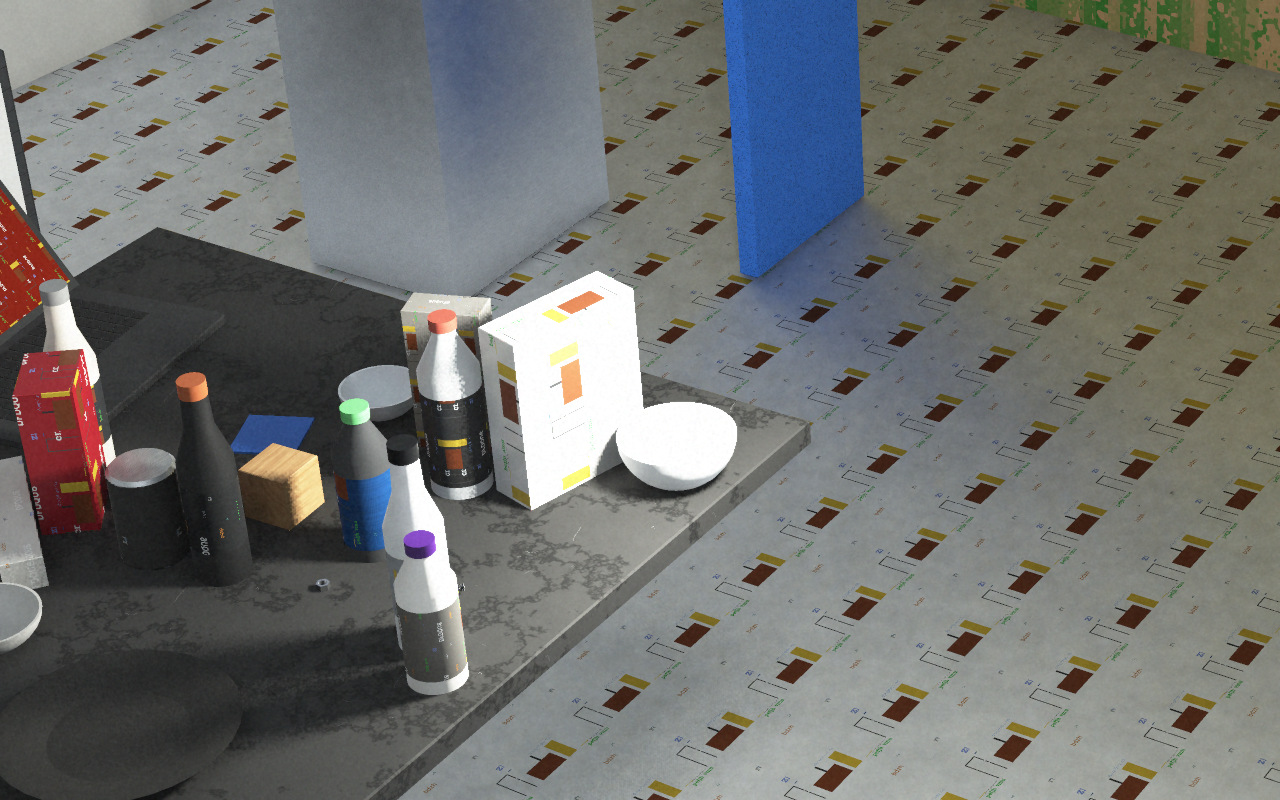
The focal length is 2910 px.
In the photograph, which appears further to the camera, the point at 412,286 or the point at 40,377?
the point at 412,286

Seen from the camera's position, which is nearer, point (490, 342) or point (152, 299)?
point (490, 342)

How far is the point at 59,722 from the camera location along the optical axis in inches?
110.97

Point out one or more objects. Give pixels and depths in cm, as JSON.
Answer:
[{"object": "block", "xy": [281, 486], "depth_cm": 306.0}, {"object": "bottle", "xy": [210, 491], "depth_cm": 294.7}]

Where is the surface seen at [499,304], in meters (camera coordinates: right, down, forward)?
(-0.237, -0.161, 4.907)

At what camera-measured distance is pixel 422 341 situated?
10.297ft

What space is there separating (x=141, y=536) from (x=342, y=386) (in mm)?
357

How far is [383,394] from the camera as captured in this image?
3307 mm

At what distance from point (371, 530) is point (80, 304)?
0.71m

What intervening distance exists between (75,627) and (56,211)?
2.49 m

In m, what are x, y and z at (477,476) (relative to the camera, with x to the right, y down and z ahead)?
(-0.173, 0.082, 3.108)

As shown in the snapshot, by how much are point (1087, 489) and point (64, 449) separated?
5.792 feet

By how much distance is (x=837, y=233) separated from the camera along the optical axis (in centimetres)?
503.5

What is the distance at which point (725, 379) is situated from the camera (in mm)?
4640

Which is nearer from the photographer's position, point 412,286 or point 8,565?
point 8,565

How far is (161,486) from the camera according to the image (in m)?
3.00

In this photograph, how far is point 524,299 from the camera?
4.92 meters

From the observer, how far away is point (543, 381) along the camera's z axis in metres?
3.03
